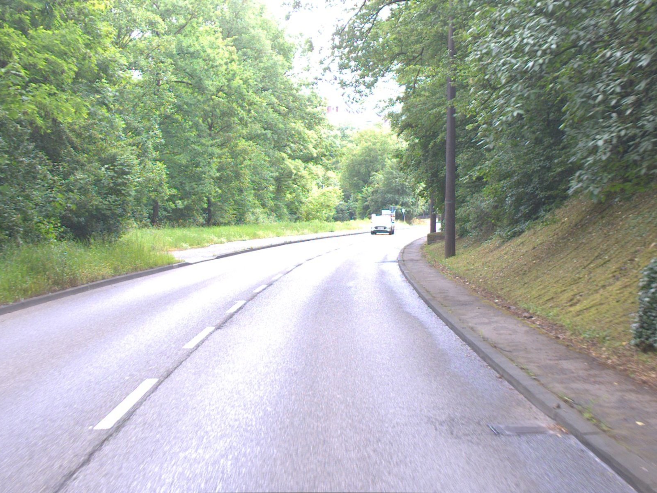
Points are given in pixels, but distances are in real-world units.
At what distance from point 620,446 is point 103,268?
22.0 metres

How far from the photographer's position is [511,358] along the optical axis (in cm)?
1468

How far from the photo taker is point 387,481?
8.39 metres

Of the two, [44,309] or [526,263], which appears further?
[526,263]

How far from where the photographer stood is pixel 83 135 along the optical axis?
117 feet

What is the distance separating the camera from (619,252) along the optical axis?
2206 centimetres

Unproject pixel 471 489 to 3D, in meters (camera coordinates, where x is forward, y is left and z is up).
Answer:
(8.09, -0.82, -1.38)

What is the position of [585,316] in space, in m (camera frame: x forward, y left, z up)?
(17.88, -3.26, -0.89)

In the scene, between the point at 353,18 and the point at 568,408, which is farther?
the point at 353,18

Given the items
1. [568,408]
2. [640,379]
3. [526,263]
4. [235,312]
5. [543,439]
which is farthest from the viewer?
[526,263]

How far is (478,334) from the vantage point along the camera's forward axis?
17873 mm

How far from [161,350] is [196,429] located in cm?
586

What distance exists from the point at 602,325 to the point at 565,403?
583cm

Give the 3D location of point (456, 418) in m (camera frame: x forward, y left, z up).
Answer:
(10.95, -0.99, -1.32)

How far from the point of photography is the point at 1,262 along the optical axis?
2477 centimetres

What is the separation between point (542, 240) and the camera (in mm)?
33893

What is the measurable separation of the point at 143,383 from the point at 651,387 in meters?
4.51

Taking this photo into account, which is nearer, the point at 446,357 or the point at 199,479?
the point at 199,479

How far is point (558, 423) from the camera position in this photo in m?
10.6

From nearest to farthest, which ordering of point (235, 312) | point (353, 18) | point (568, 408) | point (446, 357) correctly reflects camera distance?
point (568, 408)
point (446, 357)
point (235, 312)
point (353, 18)

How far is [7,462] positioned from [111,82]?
3192 cm

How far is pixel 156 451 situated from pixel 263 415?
1.92 meters

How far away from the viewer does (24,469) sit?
8.46 metres
